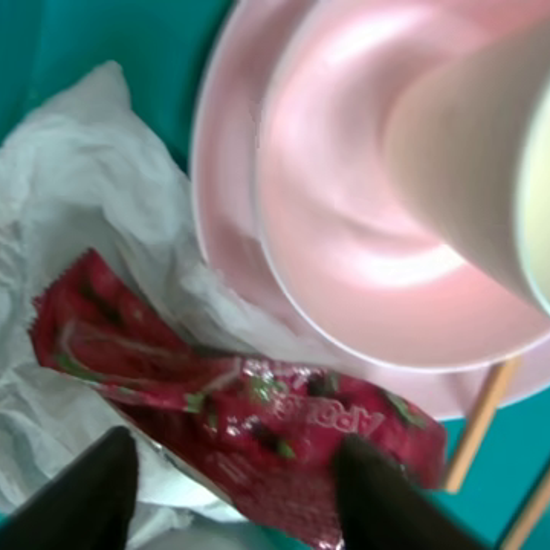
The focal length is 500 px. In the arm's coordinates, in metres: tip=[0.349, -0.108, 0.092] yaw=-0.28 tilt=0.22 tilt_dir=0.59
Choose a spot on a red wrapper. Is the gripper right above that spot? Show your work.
Red wrapper: at (237, 401)
Spot straight below the gripper: (204, 319)
Offset right in the picture ≈ 0.008 m
Offset up in the picture ≈ -0.016 m
Picture right, in the arm's axes = (cos(yaw), sin(yaw)) = (cos(-0.28), sin(-0.28)) = (0.961, -0.276)
Picture up, in the arm's axes = (-sin(yaw), cos(yaw)) = (0.276, 0.961)
Move = offset right × picture right + offset up × picture up = 0.008 × (0.961, -0.276) + (-0.016) × (0.276, 0.961) = (0.003, -0.018) m
Target = tip + move = (0.349, -0.108) + (0.003, -0.018) = (0.352, -0.126) m
Distance to move = √(0.003² + (-0.018)²) = 0.018 m
Lined up (within 0.02 m)? 0.018 < 0.02, so yes
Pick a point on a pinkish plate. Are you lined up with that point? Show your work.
Pinkish plate: at (217, 168)
Spot straight below the gripper: (204, 319)
Offset right in the picture ≈ 0.005 m
Offset up in the picture ≈ 0.046 m
Picture right, in the arm's axes = (cos(yaw), sin(yaw)) = (cos(-0.28), sin(-0.28)) = (0.961, -0.276)
Picture up, in the arm's axes = (-sin(yaw), cos(yaw)) = (0.276, 0.961)
Move = offset right × picture right + offset up × picture up = 0.005 × (0.961, -0.276) + 0.046 × (0.276, 0.961) = (0.018, 0.043) m
Target = tip + move = (0.349, -0.108) + (0.018, 0.043) = (0.367, -0.065) m
Distance to move = √(0.018² + 0.043²) = 0.047 m
Lined up (within 0.02 m)? 0.047 ≥ 0.02, so no
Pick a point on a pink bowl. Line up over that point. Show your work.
Pink bowl: at (361, 243)
Spot straight below the gripper: (204, 319)
Offset right in the picture ≈ 0.060 m
Offset up in the picture ≈ 0.019 m
Picture right, in the arm's axes = (cos(yaw), sin(yaw)) = (cos(-0.28), sin(-0.28)) = (0.961, -0.276)
Picture up, in the arm's axes = (-sin(yaw), cos(yaw)) = (0.276, 0.961)
Move = offset right × picture right + offset up × picture up = 0.060 × (0.961, -0.276) + 0.019 × (0.276, 0.961) = (0.063, 0.002) m
Target = tip + move = (0.349, -0.108) + (0.063, 0.002) = (0.412, -0.106) m
Distance to move = √(0.063² + 0.002²) = 0.063 m
Lined up before the move (within 0.02 m)? 0.063 ≥ 0.02, so no
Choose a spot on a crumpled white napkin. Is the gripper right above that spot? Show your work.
Crumpled white napkin: at (38, 229)
Spot straight below the gripper: (204, 319)
Offset right in the picture ≈ -0.052 m
Offset up in the picture ≈ 0.028 m
Picture right, in the arm's axes = (cos(yaw), sin(yaw)) = (cos(-0.28), sin(-0.28)) = (0.961, -0.276)
Picture up, in the arm's axes = (-sin(yaw), cos(yaw)) = (0.276, 0.961)
Move = offset right × picture right + offset up × picture up = -0.052 × (0.961, -0.276) + 0.028 × (0.276, 0.961) = (-0.042, 0.041) m
Target = tip + move = (0.349, -0.108) + (-0.042, 0.041) = (0.307, -0.067) m
Distance to move = √((-0.042)² + 0.041²) = 0.059 m
Lined up (within 0.02 m)? 0.059 ≥ 0.02, so no
